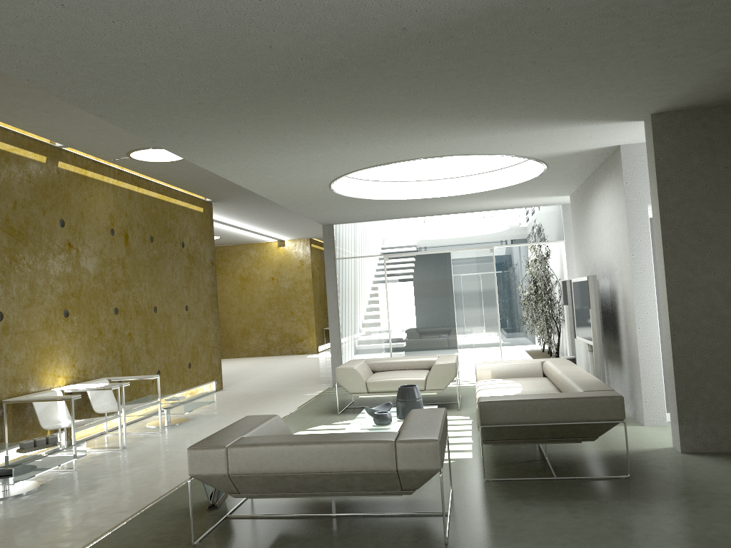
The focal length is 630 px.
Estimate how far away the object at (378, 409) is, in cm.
630.0
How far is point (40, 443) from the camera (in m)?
5.309
